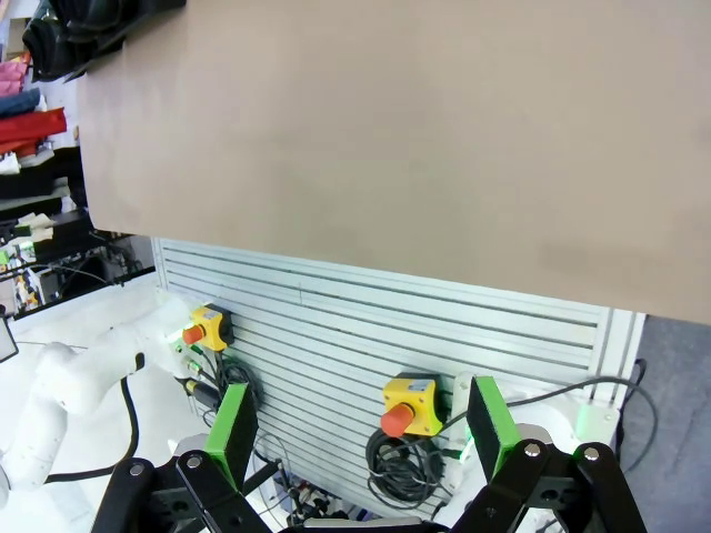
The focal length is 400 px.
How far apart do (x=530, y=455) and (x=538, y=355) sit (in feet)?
1.401

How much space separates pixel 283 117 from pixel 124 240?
301.8 cm

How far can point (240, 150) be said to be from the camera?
483mm

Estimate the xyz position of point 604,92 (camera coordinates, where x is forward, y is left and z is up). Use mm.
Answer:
(249, -193, 140)

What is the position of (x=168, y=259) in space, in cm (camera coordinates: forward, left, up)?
(94.5, 47.1, 3.6)

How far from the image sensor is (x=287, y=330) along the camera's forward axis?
2.470 feet

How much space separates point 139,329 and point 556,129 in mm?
875

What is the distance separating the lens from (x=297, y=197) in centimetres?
45.3

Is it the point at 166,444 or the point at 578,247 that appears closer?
the point at 578,247

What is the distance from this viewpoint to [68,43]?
50.3 centimetres

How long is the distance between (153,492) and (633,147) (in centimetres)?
35.3

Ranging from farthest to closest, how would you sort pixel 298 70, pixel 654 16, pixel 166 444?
pixel 166 444 → pixel 298 70 → pixel 654 16

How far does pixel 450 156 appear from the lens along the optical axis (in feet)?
1.117

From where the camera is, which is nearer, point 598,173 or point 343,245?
point 598,173

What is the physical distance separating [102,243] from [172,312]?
2.357m

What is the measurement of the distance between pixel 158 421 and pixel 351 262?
0.931m

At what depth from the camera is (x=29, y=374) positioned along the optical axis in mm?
787

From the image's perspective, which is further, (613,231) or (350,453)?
(350,453)

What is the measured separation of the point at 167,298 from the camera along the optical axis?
96.6cm

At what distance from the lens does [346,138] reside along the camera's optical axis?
1.292ft

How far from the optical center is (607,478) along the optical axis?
8.5cm

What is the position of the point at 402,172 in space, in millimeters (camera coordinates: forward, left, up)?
(371, -44, 95)

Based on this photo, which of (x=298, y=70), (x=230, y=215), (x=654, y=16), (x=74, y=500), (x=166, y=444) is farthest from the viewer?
(x=166, y=444)
